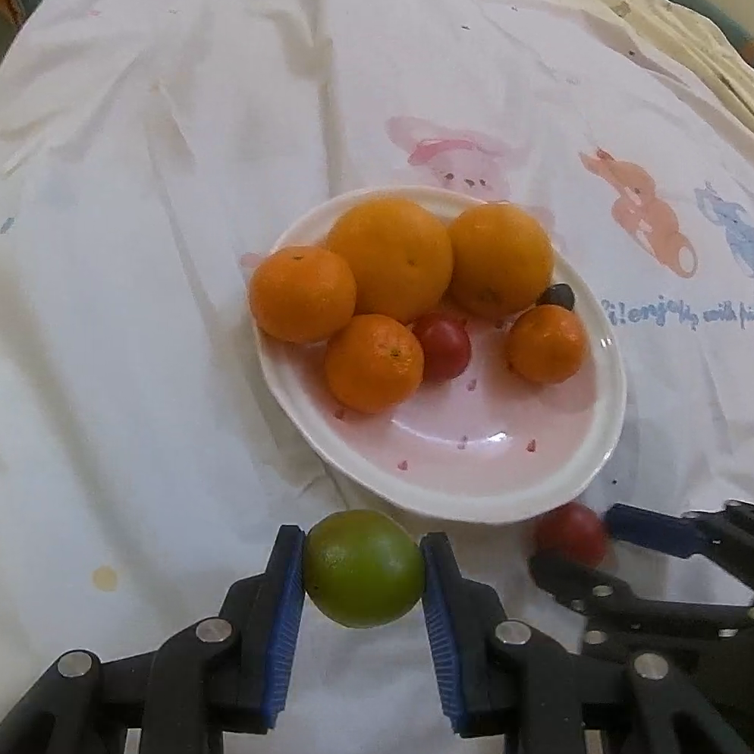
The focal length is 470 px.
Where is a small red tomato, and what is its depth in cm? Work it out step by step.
Location: (444, 349)
Endpoints: (436, 311), (451, 379)
Span in pixels = √((451 - 436)² + (379 - 311)²) = 70 px
Real span ≈ 3.4 cm
Depth = focal length × real span / span in pixels = 470 × 3.4 / 70 = 22.8 cm
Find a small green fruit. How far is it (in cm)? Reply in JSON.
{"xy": [362, 578], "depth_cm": 10.6}
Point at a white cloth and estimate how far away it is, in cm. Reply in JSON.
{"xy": [116, 364], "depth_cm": 18.3}
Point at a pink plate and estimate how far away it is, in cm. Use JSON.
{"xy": [526, 501], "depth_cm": 19.4}
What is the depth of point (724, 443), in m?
0.25
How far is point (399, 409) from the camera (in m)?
0.22
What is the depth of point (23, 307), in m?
0.17
